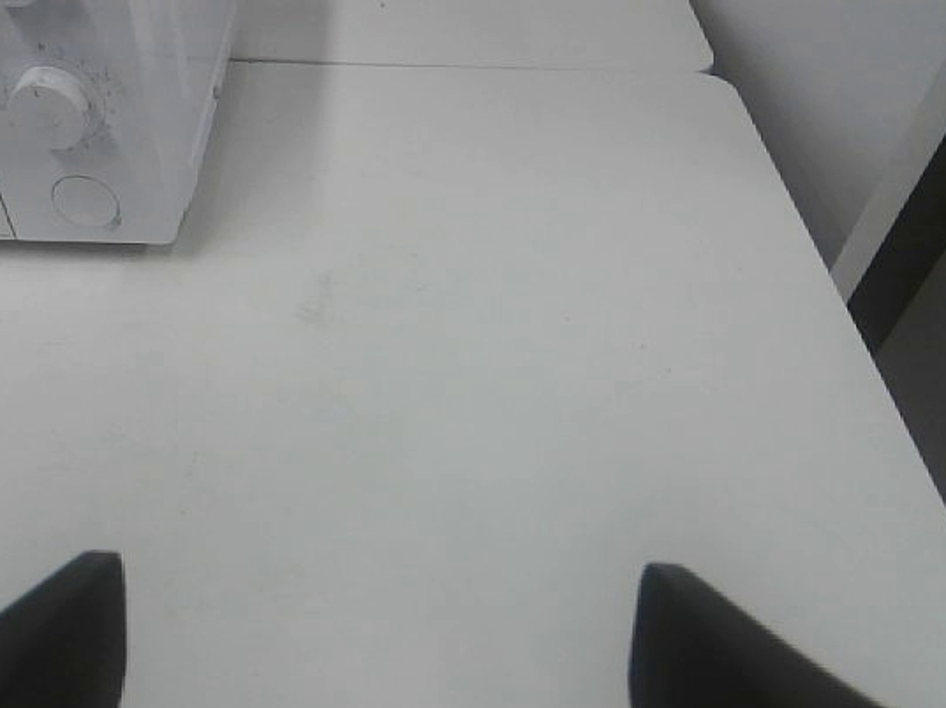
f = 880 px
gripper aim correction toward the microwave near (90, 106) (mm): left 144 / up 47
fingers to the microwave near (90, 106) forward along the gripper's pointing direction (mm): 373
